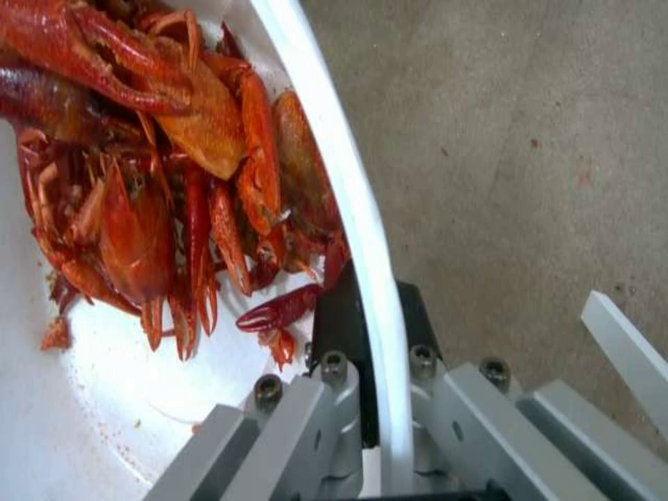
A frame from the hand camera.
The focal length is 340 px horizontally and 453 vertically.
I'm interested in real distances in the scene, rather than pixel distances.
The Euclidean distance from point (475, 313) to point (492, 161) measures 23.5 cm.
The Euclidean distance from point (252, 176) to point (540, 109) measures 66.9 cm.
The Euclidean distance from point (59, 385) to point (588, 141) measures 78.5 cm.
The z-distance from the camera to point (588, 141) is 61.8 cm.
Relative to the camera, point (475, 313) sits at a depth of 70.8 cm.
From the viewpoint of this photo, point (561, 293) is 66.4 cm away.
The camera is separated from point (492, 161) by 66.1 cm.
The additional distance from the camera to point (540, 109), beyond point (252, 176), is 48.8 cm.
